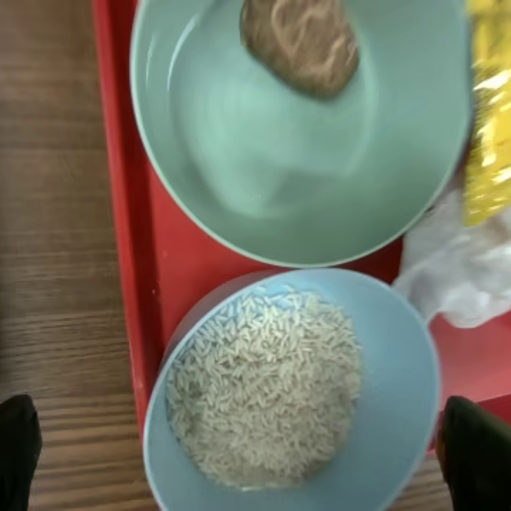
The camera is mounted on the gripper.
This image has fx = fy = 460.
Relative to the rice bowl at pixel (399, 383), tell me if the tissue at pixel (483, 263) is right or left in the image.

Right.

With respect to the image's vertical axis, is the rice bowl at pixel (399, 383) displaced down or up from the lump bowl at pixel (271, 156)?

Down.

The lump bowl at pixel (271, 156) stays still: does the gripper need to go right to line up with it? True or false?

True.

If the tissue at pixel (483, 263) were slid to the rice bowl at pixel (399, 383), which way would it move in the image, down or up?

Down.

